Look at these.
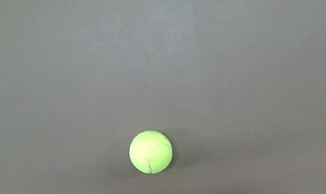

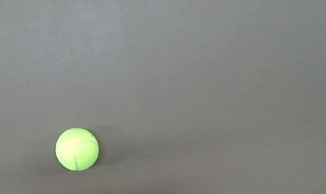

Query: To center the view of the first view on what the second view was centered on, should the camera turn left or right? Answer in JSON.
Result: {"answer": "right"}
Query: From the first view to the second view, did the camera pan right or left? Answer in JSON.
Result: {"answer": "right"}
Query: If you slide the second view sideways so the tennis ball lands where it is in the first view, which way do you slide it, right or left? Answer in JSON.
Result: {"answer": "right"}
